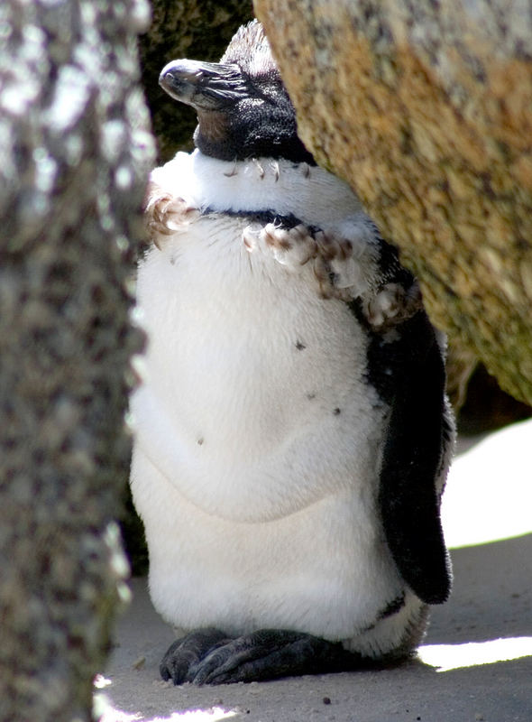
The distance from the camera to the penguin near <279, 400> comes out to 1.35 m.
In reality, the penguin near <279, 400> is 0.24 m wide.
